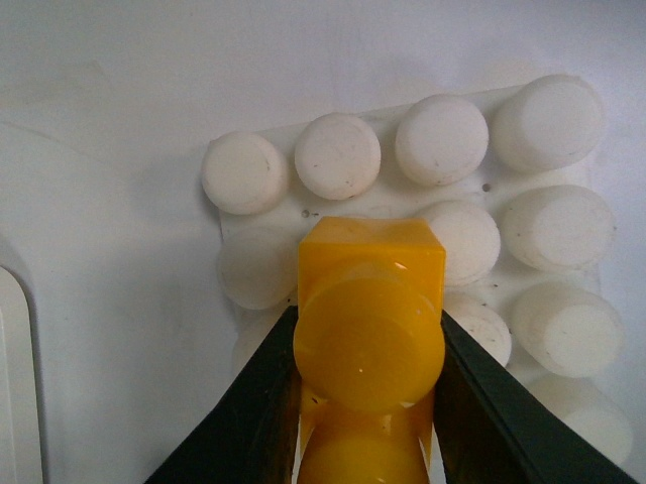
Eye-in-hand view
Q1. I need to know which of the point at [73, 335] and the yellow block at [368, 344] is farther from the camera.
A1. The point at [73, 335] sits farther back.

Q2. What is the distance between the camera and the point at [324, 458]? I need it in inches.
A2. Around 3 inches.

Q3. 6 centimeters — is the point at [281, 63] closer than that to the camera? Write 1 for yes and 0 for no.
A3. 0

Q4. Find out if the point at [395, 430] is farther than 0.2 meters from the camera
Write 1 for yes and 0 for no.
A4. 0

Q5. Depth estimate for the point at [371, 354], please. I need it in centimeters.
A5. Maybe 7 centimeters.

